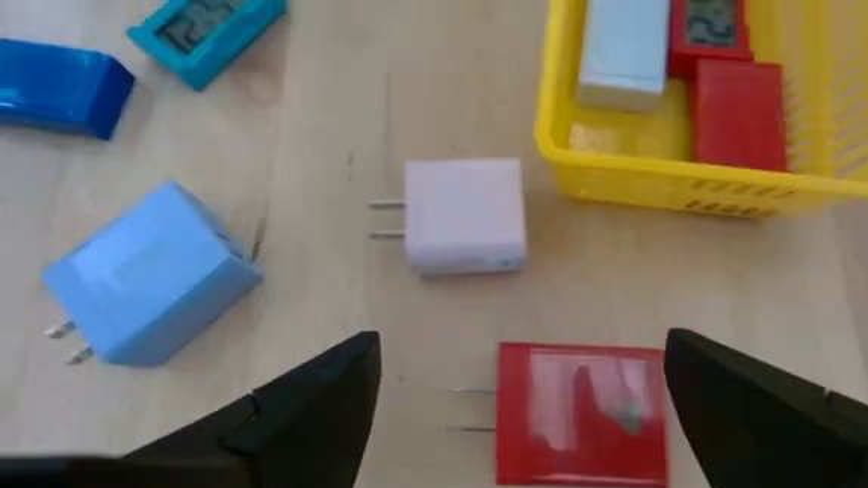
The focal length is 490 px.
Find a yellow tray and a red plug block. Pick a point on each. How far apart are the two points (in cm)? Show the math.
Yellow tray: pixel (726, 192), depth: about 16.7 cm
Red plug block: pixel (582, 414), depth: about 15.7 cm
Gap across the image: about 8.9 cm
Depth gap = 16.7 - 15.7 = 1.0 cm
Straight-line distance = sqrt(gap across the image^2 + depth gap^2) = sqrt(8.9^2 + 1.0^2) = 9.0 cm
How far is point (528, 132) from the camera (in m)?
0.214
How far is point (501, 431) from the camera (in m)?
0.156
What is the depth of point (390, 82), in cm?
22.3
